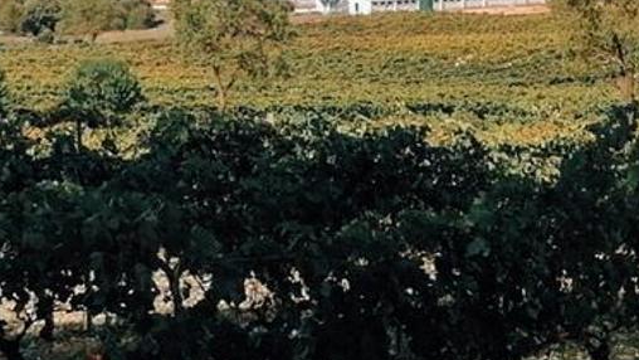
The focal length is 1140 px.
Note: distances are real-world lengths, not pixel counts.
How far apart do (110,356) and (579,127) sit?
35.4m

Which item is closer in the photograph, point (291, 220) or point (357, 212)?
point (291, 220)

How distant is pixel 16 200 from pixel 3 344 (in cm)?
172

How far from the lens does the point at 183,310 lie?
846 centimetres

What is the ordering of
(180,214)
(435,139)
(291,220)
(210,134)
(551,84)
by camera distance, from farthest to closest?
(551,84) → (435,139) → (210,134) → (291,220) → (180,214)

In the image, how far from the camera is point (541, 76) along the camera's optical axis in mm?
76322

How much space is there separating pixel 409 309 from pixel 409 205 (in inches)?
135

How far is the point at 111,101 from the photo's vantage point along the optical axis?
38257 mm

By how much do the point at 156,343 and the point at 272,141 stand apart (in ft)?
26.7

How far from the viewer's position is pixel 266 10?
156ft

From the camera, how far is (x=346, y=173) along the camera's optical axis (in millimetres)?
12574

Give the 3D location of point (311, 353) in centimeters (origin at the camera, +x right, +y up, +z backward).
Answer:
(-6, -132, -880)

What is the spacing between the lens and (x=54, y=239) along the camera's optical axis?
791 centimetres

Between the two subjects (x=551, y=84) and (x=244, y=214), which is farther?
(x=551, y=84)

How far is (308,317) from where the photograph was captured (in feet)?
28.8

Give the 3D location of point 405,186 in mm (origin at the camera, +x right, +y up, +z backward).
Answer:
(961, -76, -12680)

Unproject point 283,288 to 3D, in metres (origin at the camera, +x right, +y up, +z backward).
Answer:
(-0.26, -0.82, -8.69)

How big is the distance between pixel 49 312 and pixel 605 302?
206 inches

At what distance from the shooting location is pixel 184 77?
2981 inches

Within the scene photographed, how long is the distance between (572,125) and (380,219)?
33.6m

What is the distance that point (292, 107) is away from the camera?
54.2m

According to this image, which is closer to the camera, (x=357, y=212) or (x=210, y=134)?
(x=357, y=212)

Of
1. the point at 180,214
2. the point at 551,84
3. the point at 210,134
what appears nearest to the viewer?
the point at 180,214
